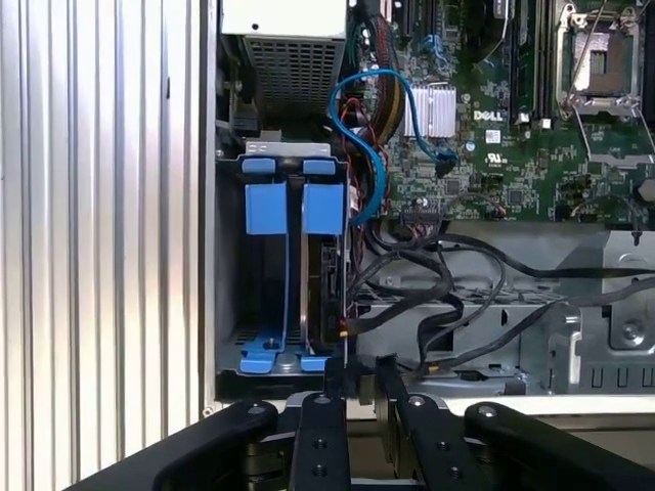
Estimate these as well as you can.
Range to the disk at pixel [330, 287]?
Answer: 220mm.
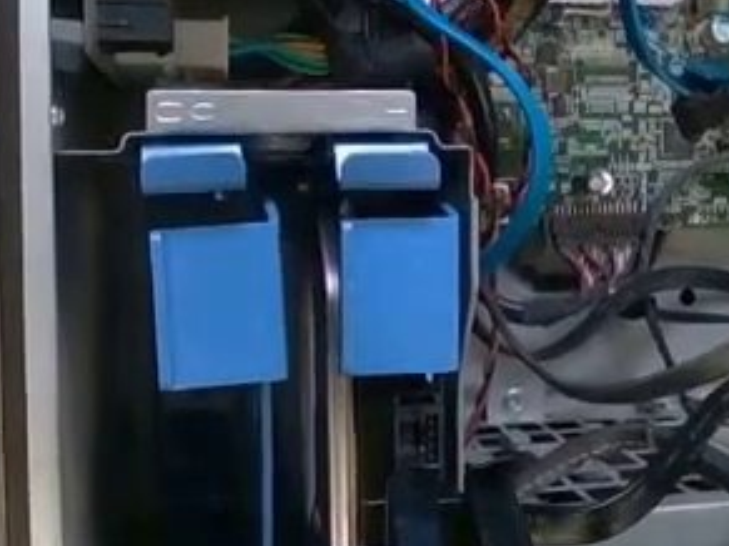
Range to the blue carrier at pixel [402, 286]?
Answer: 166mm.
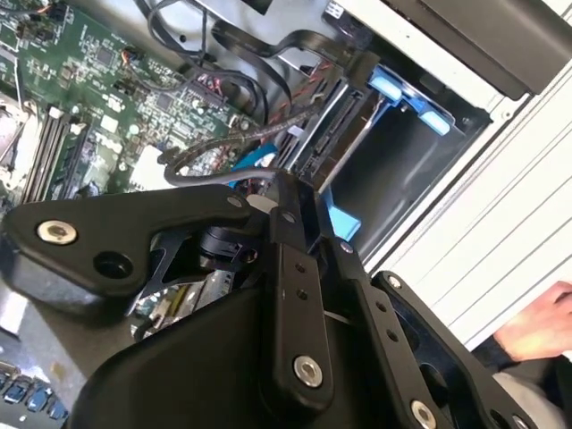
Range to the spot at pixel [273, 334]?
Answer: 71mm.
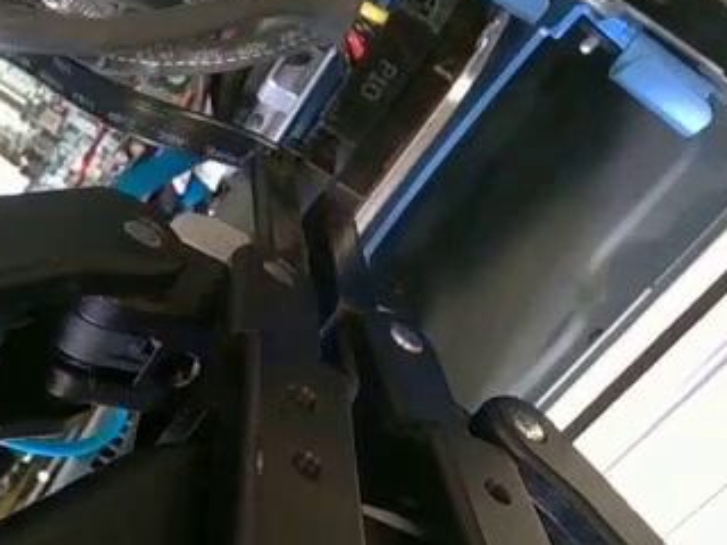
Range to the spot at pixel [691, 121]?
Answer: 148mm.
